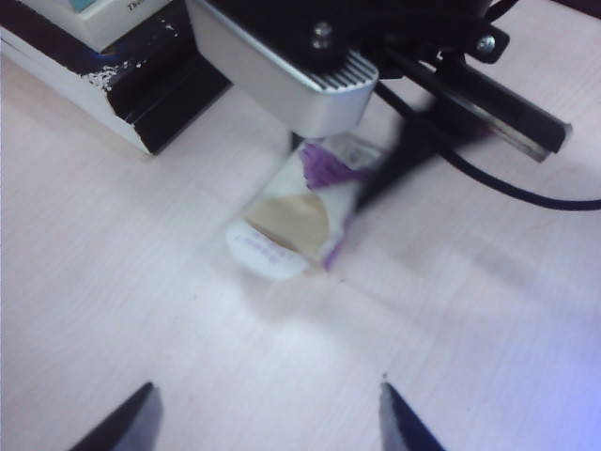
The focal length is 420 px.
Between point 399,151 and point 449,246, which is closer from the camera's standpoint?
point 449,246

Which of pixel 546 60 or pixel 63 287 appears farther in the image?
pixel 546 60

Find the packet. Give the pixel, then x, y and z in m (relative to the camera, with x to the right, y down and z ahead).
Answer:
(310, 216), at (0.001, -0.005, 0.234)

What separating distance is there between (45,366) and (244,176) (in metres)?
0.145

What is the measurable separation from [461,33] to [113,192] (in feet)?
0.682

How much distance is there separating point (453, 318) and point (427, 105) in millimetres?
144

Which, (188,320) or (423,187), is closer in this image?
(188,320)

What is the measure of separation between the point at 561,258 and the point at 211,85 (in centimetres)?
23.5

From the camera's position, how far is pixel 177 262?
23.8 centimetres

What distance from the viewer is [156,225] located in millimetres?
248

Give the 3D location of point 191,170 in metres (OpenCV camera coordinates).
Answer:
(-0.073, -0.035, 0.265)

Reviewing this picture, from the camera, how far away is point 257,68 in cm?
12.5

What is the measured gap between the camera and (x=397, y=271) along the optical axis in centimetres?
23.5

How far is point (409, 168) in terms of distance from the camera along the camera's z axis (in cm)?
26.5

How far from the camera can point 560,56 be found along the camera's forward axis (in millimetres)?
306

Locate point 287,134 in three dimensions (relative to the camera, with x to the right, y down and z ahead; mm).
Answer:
(-13, -60, 276)

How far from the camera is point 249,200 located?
256mm

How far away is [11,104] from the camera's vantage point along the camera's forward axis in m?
0.288
